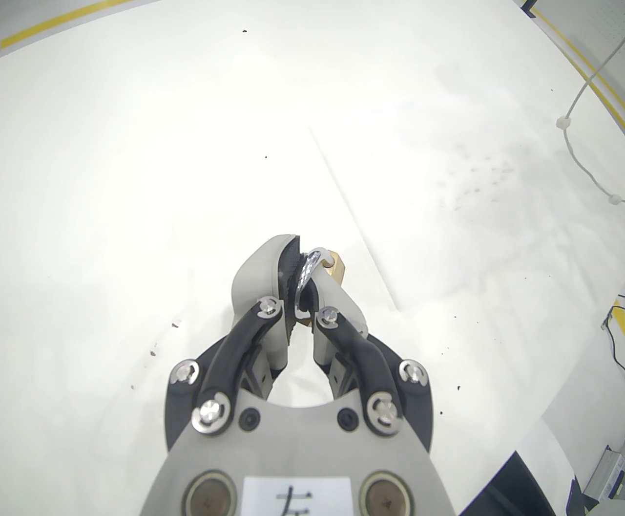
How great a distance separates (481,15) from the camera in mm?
339

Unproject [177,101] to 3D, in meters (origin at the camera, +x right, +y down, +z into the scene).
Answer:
(-0.119, -0.147, 0.212)

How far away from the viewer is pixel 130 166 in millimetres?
191

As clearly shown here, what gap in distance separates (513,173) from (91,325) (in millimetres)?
442

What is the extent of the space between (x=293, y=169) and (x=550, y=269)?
30.3cm

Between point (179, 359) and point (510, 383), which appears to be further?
point (510, 383)

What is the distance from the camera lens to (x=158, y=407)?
0.158 metres

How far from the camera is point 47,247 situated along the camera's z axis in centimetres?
16.6

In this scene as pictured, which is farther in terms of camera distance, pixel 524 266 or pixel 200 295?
pixel 524 266

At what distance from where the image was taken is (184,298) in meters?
0.177

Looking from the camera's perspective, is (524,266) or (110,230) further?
(524,266)

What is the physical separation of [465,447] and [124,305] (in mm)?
304

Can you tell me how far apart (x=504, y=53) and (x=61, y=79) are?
1.891 feet

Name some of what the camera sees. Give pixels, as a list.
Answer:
- silver shackle (308,270)

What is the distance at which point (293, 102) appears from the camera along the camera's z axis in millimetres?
232

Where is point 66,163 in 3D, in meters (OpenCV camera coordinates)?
(-0.200, -0.079, 0.182)

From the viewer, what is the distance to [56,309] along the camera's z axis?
15.9 centimetres

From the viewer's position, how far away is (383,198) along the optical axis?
22.4 cm
